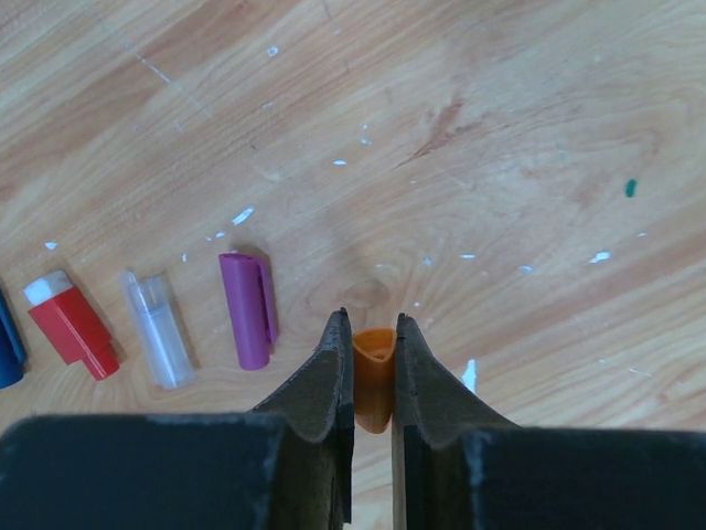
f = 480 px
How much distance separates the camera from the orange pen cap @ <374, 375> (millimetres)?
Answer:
Roughly 109 mm
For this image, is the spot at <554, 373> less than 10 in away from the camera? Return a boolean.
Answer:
True
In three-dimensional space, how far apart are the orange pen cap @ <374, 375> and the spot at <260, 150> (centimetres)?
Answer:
Roughly 8.9 cm
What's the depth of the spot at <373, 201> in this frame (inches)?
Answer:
Roughly 6.4 in
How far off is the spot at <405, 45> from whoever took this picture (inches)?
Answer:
Roughly 5.9 in
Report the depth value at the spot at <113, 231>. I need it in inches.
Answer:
Roughly 6.8 in
